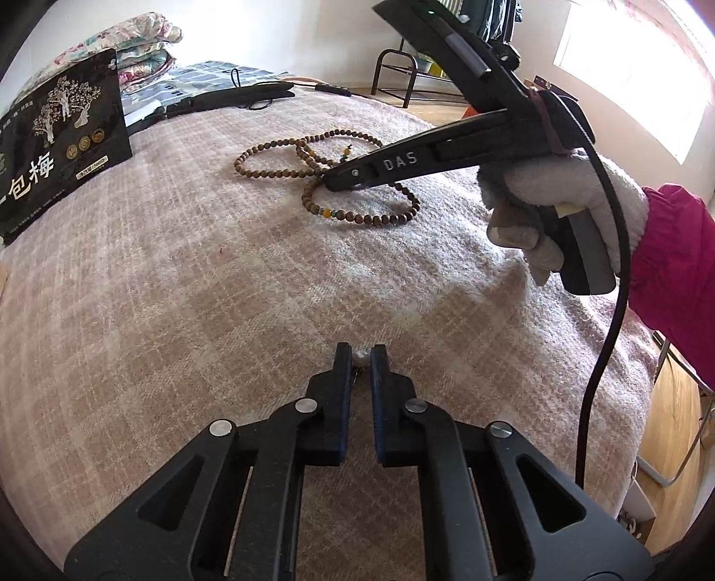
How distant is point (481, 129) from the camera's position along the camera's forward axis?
96 millimetres

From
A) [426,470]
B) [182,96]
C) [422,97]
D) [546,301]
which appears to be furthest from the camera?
[422,97]

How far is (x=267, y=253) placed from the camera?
154 mm

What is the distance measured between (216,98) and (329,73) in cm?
166.7

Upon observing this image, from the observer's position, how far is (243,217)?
169mm

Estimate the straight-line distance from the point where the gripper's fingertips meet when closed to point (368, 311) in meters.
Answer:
0.023

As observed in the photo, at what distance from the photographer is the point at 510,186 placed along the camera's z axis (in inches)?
4.36

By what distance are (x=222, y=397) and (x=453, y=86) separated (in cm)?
295.0

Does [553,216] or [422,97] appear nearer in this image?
[553,216]

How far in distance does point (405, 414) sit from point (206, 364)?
0.090m

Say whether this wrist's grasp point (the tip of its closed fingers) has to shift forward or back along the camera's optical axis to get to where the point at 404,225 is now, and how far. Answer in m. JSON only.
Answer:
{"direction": "forward", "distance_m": 0.058}

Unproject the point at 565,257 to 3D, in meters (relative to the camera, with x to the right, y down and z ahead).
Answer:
(0.128, -0.015, 0.135)

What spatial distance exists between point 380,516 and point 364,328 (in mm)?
90

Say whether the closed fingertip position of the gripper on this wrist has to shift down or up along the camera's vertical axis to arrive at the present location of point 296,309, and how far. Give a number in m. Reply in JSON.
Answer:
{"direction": "up", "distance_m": 0.021}

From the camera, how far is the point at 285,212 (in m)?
0.178

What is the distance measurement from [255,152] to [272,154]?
0.69 inches

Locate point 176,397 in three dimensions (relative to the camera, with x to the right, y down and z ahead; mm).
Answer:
(-81, 52, 95)

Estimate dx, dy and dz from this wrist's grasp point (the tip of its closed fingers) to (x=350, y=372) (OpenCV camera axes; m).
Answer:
(-0.003, 0.000, -0.030)

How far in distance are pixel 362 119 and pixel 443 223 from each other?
0.211 metres

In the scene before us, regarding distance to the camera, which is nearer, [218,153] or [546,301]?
[546,301]

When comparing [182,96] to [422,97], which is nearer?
[182,96]

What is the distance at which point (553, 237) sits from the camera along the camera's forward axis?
135mm

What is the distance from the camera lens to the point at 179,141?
23.9 centimetres

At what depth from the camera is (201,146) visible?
23.2 cm

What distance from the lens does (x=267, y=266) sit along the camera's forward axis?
148 millimetres

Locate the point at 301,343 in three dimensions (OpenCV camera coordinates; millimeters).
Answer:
(-27, 29, 125)

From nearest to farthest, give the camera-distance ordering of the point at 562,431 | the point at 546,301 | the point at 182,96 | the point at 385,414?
the point at 385,414, the point at 562,431, the point at 546,301, the point at 182,96
